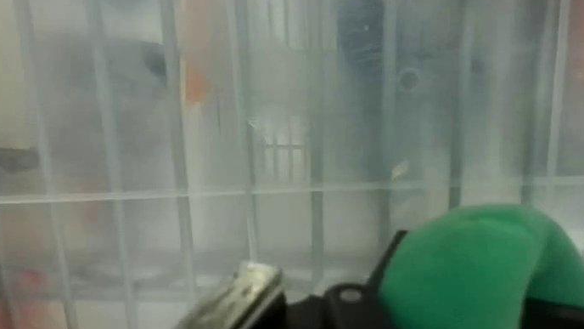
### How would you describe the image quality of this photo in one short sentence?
The photo is blurry and hazy, with little fine detail visible.

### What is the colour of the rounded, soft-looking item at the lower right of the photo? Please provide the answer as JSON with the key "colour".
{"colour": "green"}

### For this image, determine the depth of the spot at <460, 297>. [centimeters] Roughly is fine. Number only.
11

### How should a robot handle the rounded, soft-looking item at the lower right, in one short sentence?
It should be held with a gentle, even grip, as its surface appears soft and may compress.

